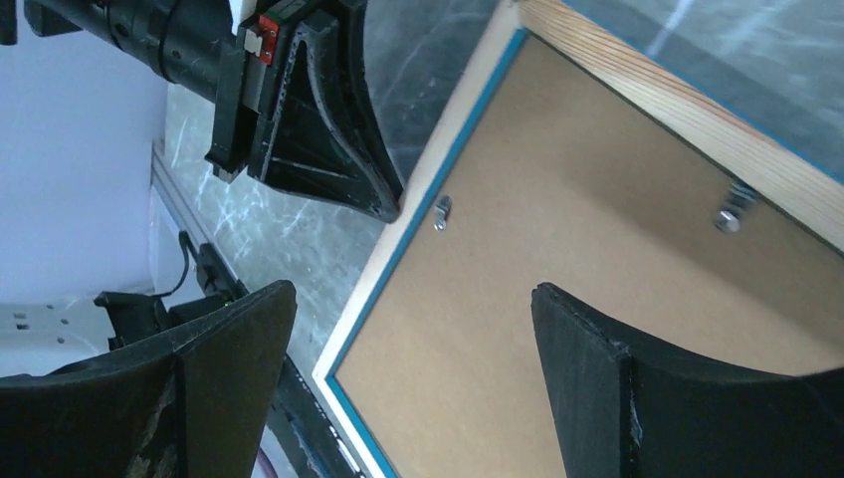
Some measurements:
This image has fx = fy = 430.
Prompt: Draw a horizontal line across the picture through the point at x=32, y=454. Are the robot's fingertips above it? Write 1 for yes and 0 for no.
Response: 1

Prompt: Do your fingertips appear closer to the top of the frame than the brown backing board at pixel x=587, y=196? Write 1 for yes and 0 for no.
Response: 0

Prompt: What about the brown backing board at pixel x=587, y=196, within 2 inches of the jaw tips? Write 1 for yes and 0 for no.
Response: 0

